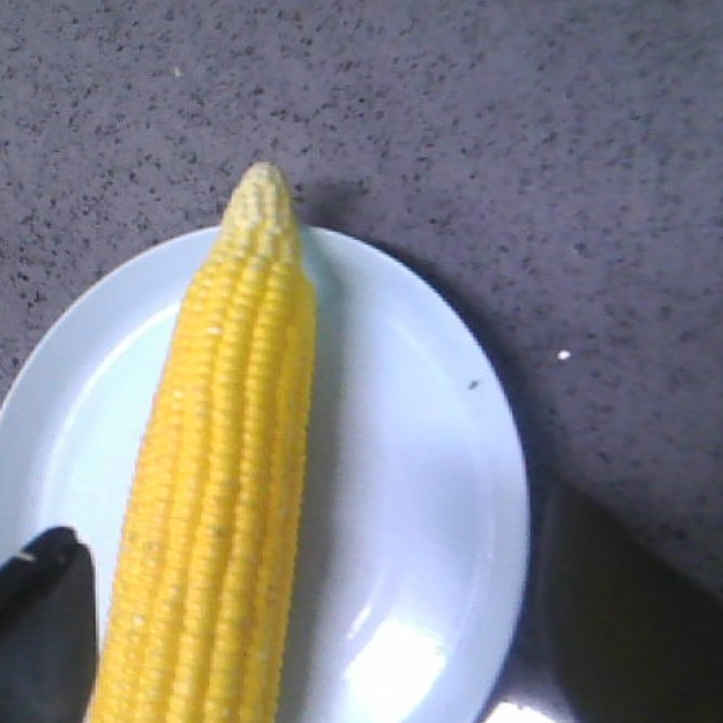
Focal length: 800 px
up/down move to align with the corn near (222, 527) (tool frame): 40 millimetres down
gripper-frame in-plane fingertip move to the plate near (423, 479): 29 millimetres to the right and 40 millimetres down
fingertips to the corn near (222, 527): 90 millimetres
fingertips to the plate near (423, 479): 113 millimetres
